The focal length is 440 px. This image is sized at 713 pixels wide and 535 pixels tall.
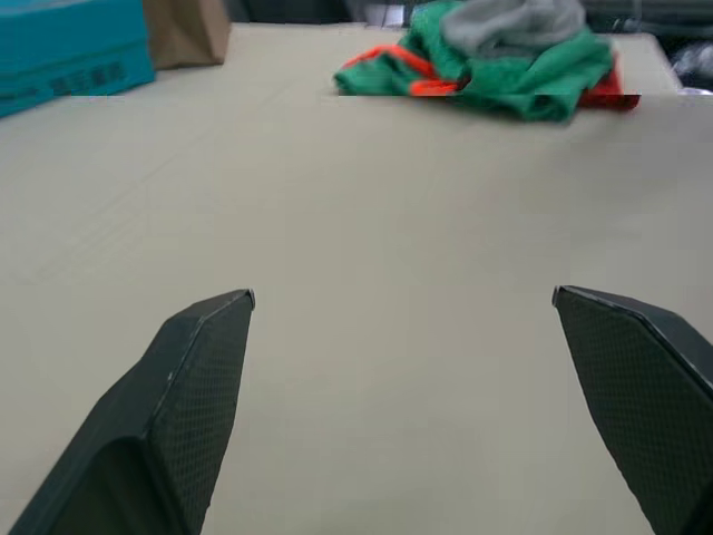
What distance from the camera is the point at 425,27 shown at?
413mm

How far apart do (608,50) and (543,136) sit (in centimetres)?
11.0

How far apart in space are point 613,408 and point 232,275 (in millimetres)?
194

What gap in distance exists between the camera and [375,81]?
17.60 inches

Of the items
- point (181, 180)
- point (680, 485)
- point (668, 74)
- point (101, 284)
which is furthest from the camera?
point (668, 74)

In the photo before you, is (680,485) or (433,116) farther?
(433,116)

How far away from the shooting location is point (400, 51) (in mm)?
437

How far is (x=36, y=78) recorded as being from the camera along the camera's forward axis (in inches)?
16.93

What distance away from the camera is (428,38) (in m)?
0.412

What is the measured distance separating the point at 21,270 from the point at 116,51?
1.126 ft

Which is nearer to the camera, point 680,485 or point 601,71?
point 680,485

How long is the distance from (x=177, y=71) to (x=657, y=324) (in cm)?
63.2

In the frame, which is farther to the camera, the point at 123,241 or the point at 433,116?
the point at 433,116

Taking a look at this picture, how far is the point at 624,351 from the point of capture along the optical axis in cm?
7.5

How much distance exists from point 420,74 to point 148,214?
0.285 meters

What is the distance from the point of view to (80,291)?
9.04 inches

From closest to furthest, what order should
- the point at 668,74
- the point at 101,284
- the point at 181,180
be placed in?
the point at 101,284 < the point at 181,180 < the point at 668,74

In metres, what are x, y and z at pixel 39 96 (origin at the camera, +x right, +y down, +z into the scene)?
(-0.319, -0.171, 0.436)

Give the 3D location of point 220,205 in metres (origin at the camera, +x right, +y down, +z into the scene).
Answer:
(-0.091, -0.041, 0.293)

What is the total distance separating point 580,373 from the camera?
8.9cm

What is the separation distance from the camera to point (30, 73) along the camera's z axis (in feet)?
1.393

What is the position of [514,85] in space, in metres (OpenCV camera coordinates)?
(0.135, -0.154, 0.370)

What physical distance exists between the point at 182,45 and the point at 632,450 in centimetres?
61.5
